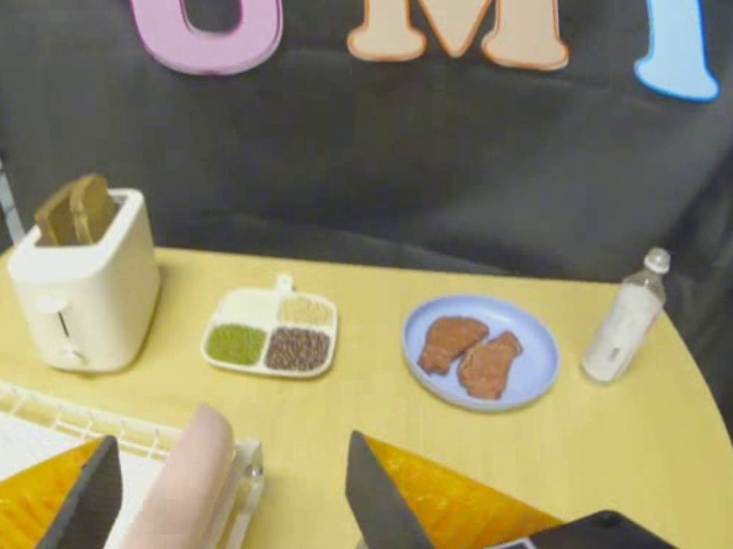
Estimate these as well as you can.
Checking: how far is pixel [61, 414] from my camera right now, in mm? 427mm
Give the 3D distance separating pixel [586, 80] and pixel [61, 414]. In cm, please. 90.2cm
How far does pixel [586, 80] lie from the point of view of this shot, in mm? 652mm
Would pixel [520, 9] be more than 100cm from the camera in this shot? no
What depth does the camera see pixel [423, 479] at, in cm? 11.9cm
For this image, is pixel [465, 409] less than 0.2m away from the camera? no
